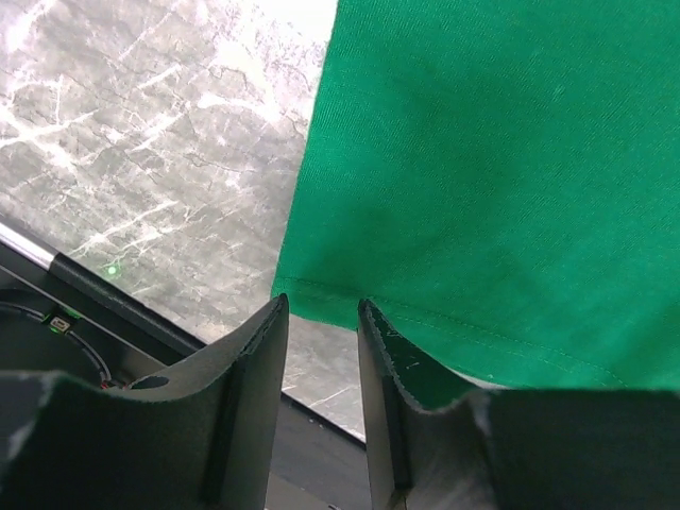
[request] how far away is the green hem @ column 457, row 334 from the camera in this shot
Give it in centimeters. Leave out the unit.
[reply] 15.8
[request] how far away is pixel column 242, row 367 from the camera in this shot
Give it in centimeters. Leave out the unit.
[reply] 8.7
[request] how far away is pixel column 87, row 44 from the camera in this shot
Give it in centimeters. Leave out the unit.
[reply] 12.0
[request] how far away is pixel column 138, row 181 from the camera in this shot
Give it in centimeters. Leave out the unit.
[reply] 14.8
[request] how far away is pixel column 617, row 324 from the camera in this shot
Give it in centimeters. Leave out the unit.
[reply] 14.1
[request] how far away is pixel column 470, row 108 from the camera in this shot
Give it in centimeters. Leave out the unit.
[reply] 10.9
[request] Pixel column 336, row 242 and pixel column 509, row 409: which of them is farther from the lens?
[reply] pixel column 336, row 242
